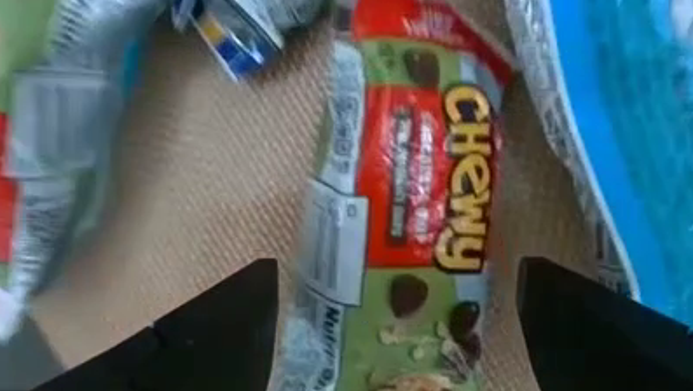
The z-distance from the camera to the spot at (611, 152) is 9 centimetres.
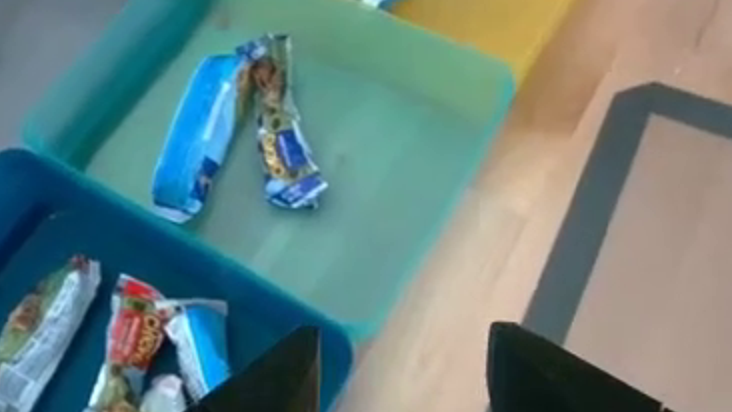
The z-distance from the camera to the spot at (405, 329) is 39 centimetres.
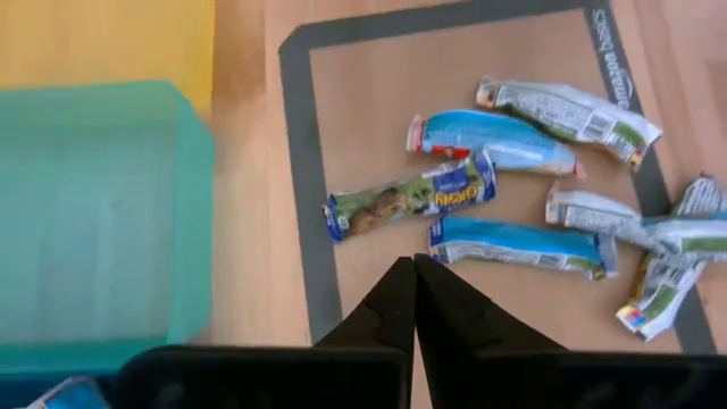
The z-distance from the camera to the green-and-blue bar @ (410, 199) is 27 centimetres.
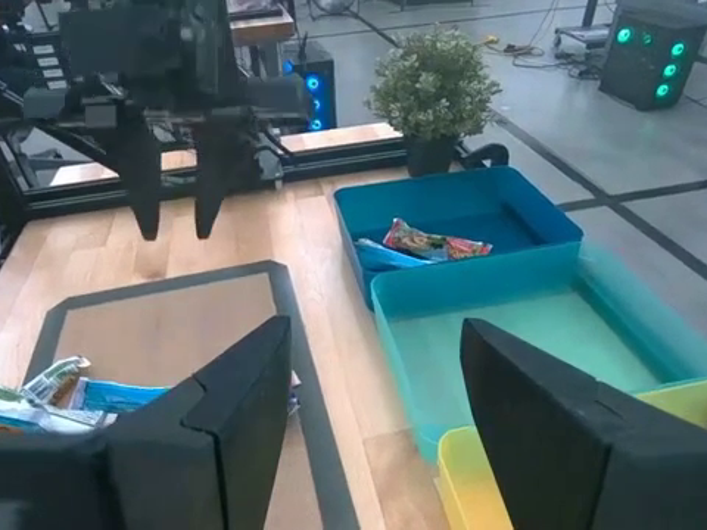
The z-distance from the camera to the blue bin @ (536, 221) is 62 centimetres.
